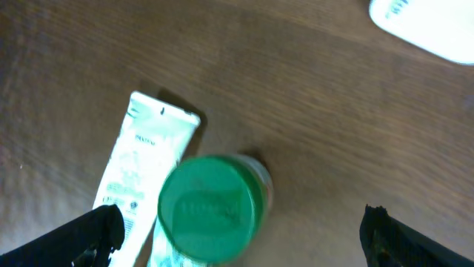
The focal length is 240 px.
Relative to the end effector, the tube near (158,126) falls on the left.
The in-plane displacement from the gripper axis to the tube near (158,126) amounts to 3.0 in to the left and 0.8 in down.
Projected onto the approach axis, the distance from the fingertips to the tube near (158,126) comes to 5.7 in.
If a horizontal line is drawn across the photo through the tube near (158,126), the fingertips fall below it.
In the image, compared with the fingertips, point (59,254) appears lower.
